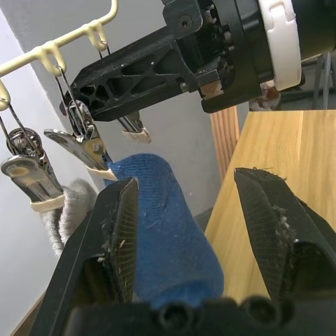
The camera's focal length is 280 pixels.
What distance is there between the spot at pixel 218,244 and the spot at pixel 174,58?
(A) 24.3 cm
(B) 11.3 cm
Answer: A
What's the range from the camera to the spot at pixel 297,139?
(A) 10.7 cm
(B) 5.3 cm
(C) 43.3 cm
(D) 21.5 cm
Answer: C
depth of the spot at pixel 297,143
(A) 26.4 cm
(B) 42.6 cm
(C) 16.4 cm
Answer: B
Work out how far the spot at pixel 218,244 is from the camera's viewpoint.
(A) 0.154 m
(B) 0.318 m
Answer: B
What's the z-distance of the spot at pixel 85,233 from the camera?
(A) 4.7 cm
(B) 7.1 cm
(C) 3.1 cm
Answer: B
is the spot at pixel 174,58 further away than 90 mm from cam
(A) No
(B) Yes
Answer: B
